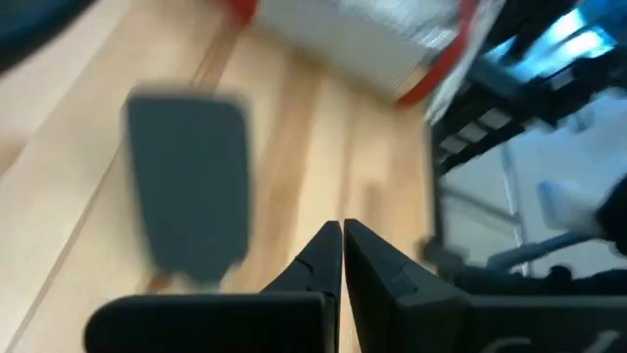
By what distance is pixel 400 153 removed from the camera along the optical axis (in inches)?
13.22

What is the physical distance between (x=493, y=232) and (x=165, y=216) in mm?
1837

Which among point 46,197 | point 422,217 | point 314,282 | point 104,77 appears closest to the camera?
point 314,282

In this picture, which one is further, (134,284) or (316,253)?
(134,284)

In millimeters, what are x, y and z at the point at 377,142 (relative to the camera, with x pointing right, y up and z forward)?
(64, 38, 327)

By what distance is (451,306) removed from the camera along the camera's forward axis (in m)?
0.04

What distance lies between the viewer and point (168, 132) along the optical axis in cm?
19.2

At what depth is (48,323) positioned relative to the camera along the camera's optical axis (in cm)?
16.1

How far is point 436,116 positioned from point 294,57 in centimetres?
18.6

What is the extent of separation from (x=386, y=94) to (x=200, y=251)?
24.4cm

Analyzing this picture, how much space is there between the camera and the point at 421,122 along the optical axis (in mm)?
375

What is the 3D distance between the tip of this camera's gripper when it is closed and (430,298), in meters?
0.05

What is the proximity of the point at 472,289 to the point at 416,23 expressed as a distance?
247 mm

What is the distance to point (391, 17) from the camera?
10.68 inches

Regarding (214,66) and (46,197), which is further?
(214,66)

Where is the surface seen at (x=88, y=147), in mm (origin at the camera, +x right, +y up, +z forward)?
(-147, 21, 203)

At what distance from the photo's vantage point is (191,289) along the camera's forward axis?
0.639 feet

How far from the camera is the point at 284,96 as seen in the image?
0.29 m

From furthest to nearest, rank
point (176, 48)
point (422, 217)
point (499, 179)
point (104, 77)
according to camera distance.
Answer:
point (499, 179), point (422, 217), point (176, 48), point (104, 77)

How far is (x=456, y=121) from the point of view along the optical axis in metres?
0.52

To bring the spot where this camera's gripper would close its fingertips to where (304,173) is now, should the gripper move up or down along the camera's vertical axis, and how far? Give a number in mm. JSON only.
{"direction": "up", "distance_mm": 25}

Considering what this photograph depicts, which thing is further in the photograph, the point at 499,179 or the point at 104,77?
the point at 499,179

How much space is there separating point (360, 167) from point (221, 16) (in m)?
0.20

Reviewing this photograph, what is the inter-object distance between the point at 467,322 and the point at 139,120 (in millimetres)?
199

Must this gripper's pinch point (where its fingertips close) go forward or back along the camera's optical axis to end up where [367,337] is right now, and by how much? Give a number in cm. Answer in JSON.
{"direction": "back", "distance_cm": 3.3}

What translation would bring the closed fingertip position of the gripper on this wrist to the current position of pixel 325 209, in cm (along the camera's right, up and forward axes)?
(-0.2, -0.6, 15.6)

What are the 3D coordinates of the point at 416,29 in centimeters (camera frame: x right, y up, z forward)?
(8.8, 13.1, 27.6)
